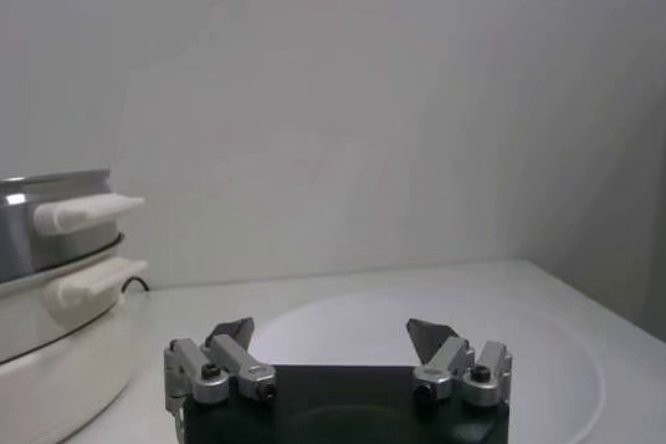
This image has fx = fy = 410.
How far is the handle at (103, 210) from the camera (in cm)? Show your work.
Physical size ≈ 8.8 cm
Endpoints: (34, 222), (141, 204)
Size in the image = √((141 − 34)² + (222 − 204)²) = 109 px
Depth = focal length × physical size ÷ size in the image = 410 × 8.8 ÷ 109 = 33.1 cm
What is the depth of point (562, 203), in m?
0.680
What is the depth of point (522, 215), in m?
0.686
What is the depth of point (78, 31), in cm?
66.3
